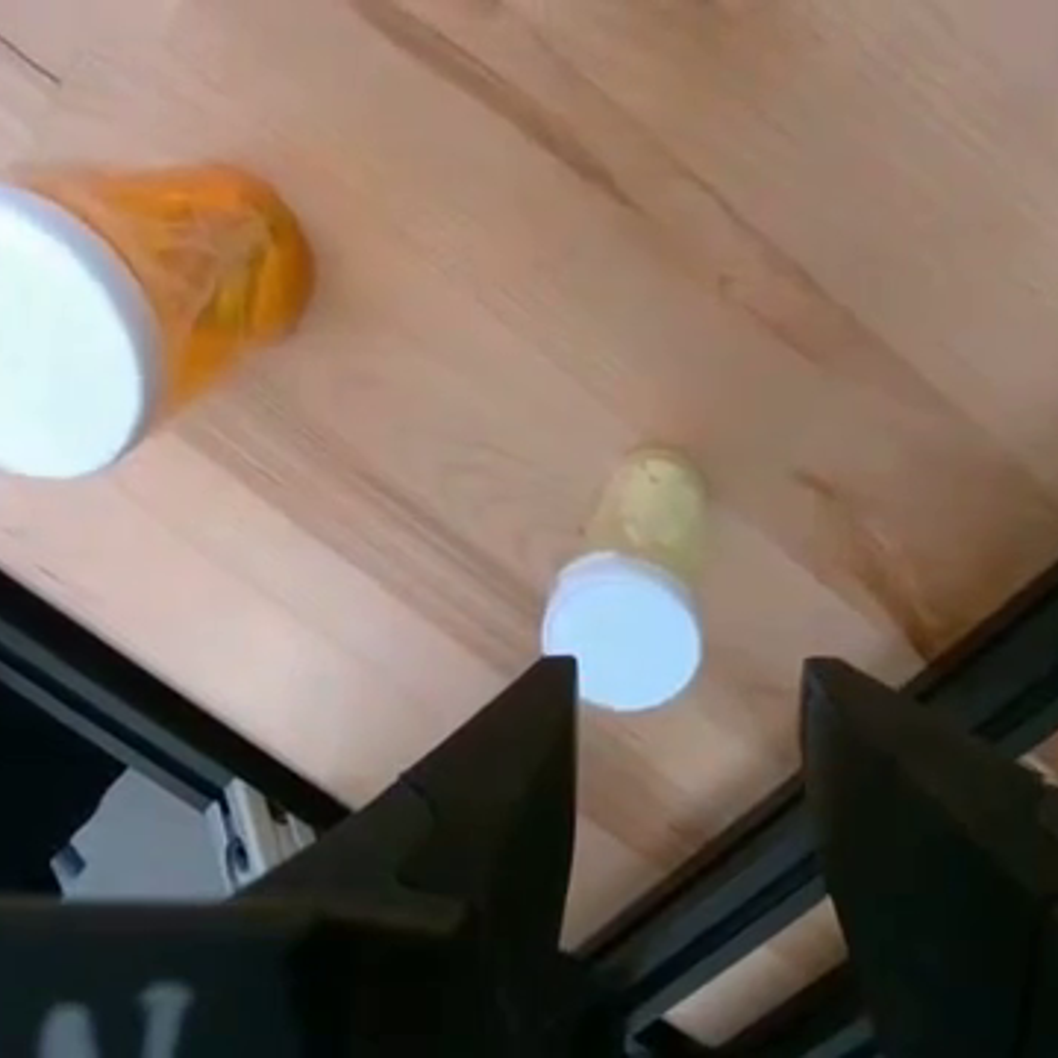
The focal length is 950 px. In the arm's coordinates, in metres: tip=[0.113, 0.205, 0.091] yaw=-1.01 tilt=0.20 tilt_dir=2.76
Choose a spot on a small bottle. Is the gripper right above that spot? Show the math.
Small bottle: at (624, 615)
Where the gripper would land: (743, 402)
Offset right in the image ≈ -0.014 m
Offset up in the image ≈ -0.013 m
Image right, in the arm's axes = (cos(yaw), sin(yaw)) = (cos(-1.01), sin(-1.01)) = (0.532, -0.847)
Image up, in the arm's axes = (-sin(yaw), cos(yaw)) = (0.847, 0.532)
Move = offset right × image right + offset up × image up = -0.014 × (0.532, -0.847) + (-0.013) × (0.847, 0.532) = (-0.018, 0.005) m
Target = tip + move = (0.113, 0.205) + (-0.018, 0.005) = (0.095, 0.210) m
Length of the move = √((-0.018)² + 0.005²) = 0.019 m
Lined up (within 0.02 m)? 0.019 < 0.02, so yes
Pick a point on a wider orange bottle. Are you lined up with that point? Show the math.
Wider orange bottle: at (74, 289)
Where the gripper would land: (743, 402)
Offset right in the image ≈ -0.092 m
Offset up in the image ≈ 0.036 m
Image right, in the arm's axes = (cos(yaw), sin(yaw)) = (cos(-1.01), sin(-1.01)) = (0.532, -0.847)
Image up, in the arm's axes = (-sin(yaw), cos(yaw)) = (0.847, 0.532)
Move = offset right × image right + offset up × image up = -0.092 × (0.532, -0.847) + 0.036 × (0.847, 0.532) = (-0.018, 0.097) m
Target = tip + move = (0.113, 0.205) + (-0.018, 0.097) = (0.095, 0.302) m
Length of the move = √((-0.018)² + 0.097²) = 0.099 m
Lined up (within 0.02 m)? 0.099 ≥ 0.02, so no
